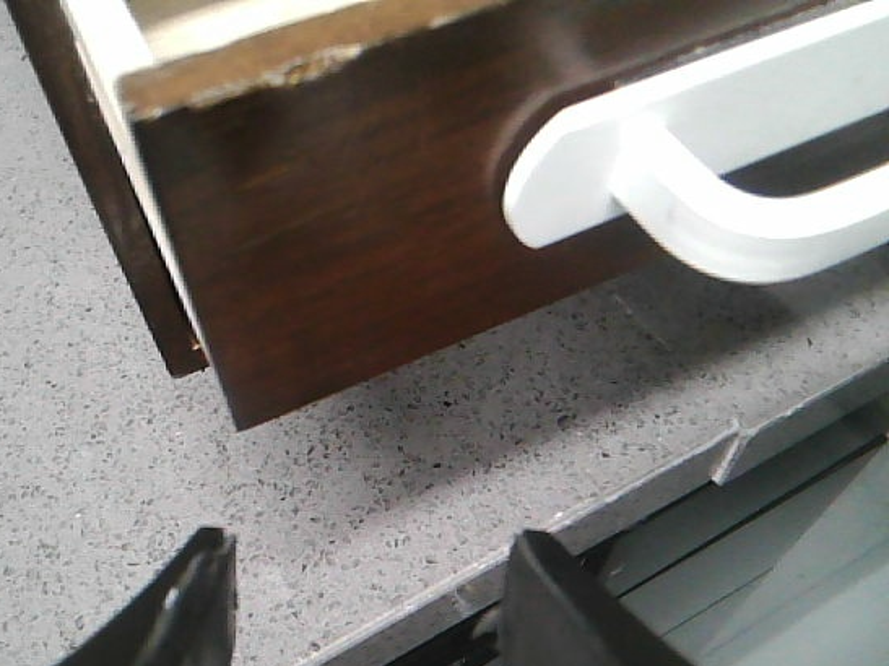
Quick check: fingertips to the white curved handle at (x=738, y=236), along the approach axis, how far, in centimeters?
2.6 cm
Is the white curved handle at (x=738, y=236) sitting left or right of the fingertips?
right
